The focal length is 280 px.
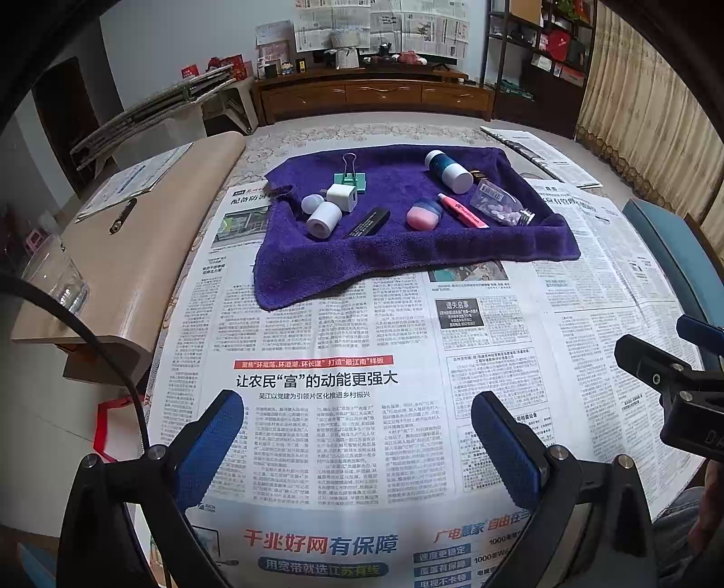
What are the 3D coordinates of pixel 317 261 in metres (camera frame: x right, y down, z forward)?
(-0.035, -0.048, 0.243)

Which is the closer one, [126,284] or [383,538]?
[383,538]

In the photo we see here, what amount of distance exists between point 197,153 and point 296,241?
37.5 cm

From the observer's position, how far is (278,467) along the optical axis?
17.7 centimetres

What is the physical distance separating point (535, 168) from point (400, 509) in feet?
1.948

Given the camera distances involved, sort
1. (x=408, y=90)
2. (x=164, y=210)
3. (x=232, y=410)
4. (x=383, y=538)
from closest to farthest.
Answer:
(x=232, y=410), (x=383, y=538), (x=164, y=210), (x=408, y=90)

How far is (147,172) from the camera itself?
393 millimetres

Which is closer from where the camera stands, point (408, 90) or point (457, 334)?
point (457, 334)

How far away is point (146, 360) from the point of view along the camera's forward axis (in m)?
0.234

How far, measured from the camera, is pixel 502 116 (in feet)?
5.511

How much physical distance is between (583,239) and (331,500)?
1.471 ft

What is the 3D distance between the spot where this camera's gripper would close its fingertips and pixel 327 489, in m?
0.099

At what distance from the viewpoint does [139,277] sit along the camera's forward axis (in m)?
0.237

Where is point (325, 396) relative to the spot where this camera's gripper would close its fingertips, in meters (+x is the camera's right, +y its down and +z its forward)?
(-0.024, 0.028, 0.077)

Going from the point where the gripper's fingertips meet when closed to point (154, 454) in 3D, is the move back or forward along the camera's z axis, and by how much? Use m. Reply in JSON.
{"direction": "back", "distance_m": 0.071}

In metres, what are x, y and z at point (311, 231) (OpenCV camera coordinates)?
(-0.050, -0.091, 0.292)

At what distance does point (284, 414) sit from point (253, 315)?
0.101m

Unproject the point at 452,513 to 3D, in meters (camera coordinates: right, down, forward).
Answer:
(0.068, 0.141, 0.153)

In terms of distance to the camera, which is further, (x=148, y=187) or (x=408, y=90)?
(x=408, y=90)

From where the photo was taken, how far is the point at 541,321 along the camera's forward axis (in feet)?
0.761

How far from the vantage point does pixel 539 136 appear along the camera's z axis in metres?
1.618

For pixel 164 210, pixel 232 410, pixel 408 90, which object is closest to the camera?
pixel 232 410

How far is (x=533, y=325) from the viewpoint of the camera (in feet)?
0.755

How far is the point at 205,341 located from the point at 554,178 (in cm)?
62.6

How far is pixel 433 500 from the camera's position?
16.0 cm

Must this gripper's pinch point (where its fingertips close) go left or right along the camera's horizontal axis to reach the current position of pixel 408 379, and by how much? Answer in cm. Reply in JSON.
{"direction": "right", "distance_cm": 4.0}

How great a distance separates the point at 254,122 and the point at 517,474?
2278 millimetres
